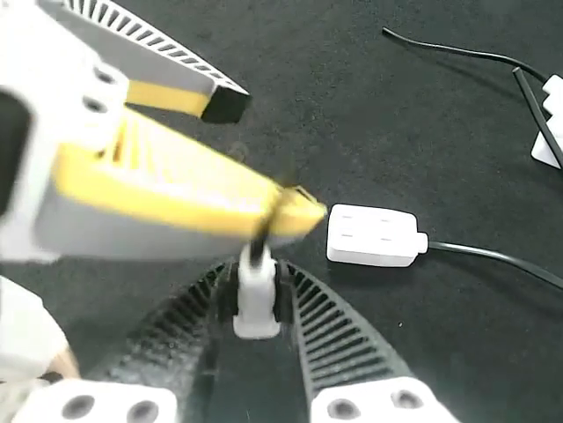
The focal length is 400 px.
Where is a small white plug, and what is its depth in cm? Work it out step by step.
Pixel: (255, 322)
Endpoints: (238, 292), (275, 292)
Span in pixels = 275 - 238 = 37 px
Real span ≈ 1.1 cm
Depth = focal length × real span / span in pixels = 400 × 1.1 / 37 = 11.9 cm
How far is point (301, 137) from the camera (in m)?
0.276
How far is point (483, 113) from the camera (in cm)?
27.9
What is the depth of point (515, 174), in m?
0.254
